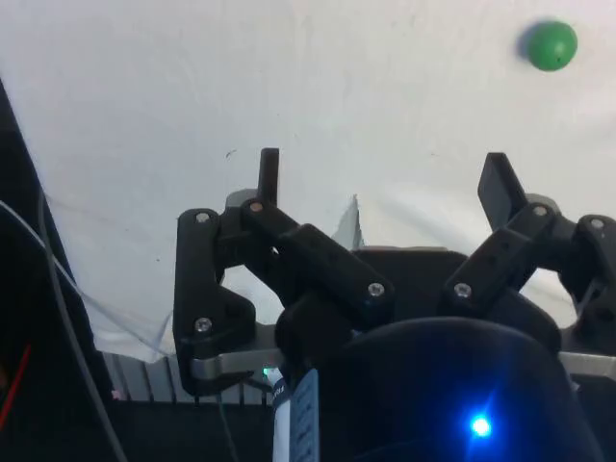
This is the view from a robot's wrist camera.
**Which has the lower depth value, point (147, 71) or point (48, 234)?**
Point (147, 71).

**Please give distance of point (549, 49) from point (188, 165). Answer in centimetres.**
39.3 cm.

**In the actual world, point (121, 418) is how far from point (147, 71)? Answer in centimetres.**
72.5 cm.

**Check if point (514, 68) is closer to camera than point (188, 165). Yes or no?**
Yes.

